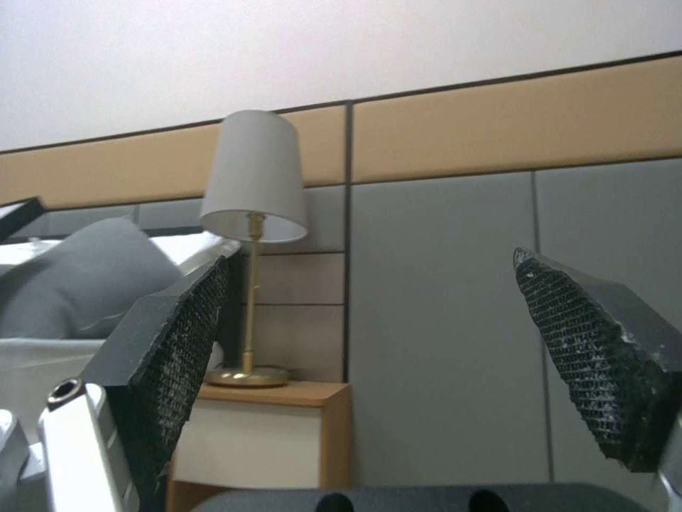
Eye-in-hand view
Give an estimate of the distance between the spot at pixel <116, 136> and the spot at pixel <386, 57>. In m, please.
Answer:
1.114 meters
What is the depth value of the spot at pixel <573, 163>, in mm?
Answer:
951 millimeters
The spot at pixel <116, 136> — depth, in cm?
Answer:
140.2 centimeters
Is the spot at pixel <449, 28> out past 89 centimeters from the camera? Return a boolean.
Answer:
true
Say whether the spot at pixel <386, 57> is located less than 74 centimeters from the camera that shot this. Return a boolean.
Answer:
false
